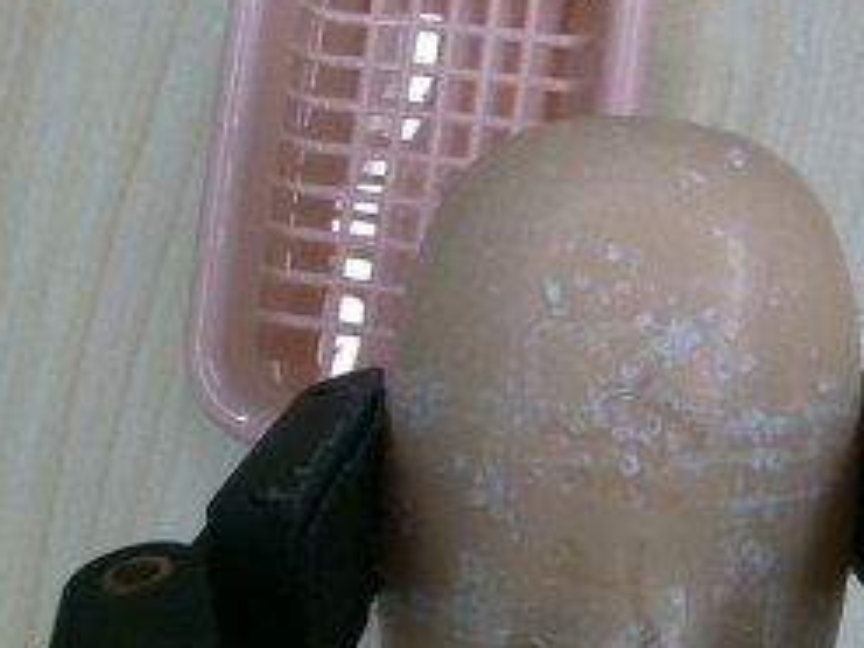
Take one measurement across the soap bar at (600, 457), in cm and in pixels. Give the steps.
True size ≈ 5.1 cm
Edges: (386, 449), (854, 467)
Size in pixels = sqrt((854 - 386)^2 + (467 - 449)^2) = 468 px
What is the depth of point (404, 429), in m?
0.082
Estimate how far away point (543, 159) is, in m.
0.081
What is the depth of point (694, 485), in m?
0.074
